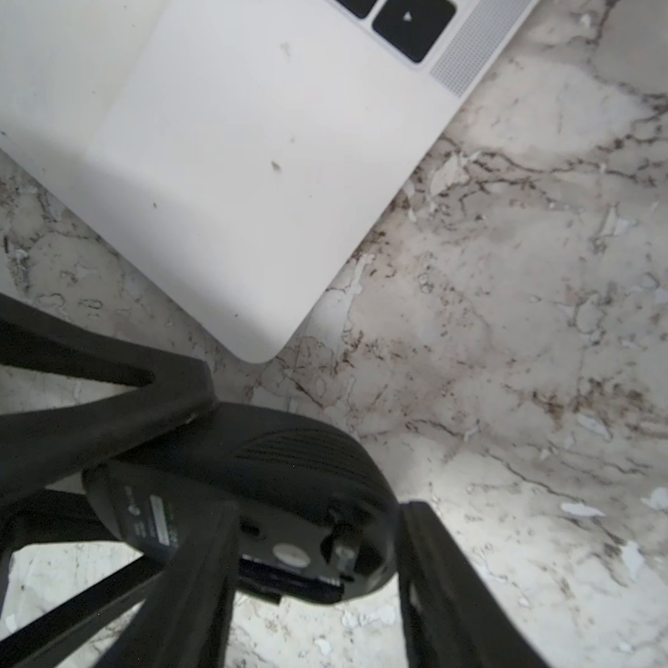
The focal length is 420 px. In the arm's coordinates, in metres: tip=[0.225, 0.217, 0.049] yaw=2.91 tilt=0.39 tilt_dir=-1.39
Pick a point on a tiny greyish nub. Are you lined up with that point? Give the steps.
Tiny greyish nub: at (342, 551)
Going straight down, the gripper lands at: (314, 508)
Error right in the picture ≈ 0.007 m
Error up in the picture ≈ -0.010 m
Picture right, in the arm's axes = (cos(yaw), sin(yaw)) = (cos(2.91), sin(2.91)) = (-0.973, 0.230)
Picture up, in the arm's axes = (-sin(yaw), cos(yaw)) = (-0.230, -0.973)
Move = error right × picture right + error up × picture up = 0.007 × (-0.973, 0.230) + (-0.010) × (-0.230, -0.973) = (-0.005, 0.011) m
Goal = tip + move = (0.225, 0.217) + (-0.005, 0.011) = (0.220, 0.228) m
Length of the move = √((-0.005)² + 0.011²) = 0.012 m
Lined up (within 0.02 m)? 0.012 < 0.02, so yes
